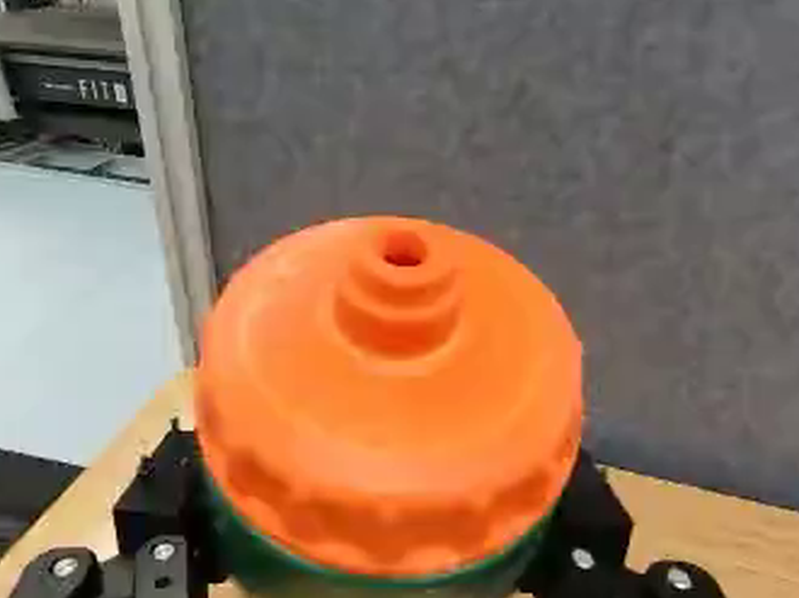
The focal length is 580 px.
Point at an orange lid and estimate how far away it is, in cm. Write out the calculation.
Pixel: (388, 369)
Edges: (197, 398), (582, 398)
Size in the image = 582 - 197 = 385 px
Real size ~ 6.5 cm
Depth = focal length * real size / size in the image = 580 * 6.5 / 385 = 9.8 cm
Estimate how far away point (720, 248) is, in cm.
41.4
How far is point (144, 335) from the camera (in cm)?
180.5
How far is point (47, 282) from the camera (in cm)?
204.8
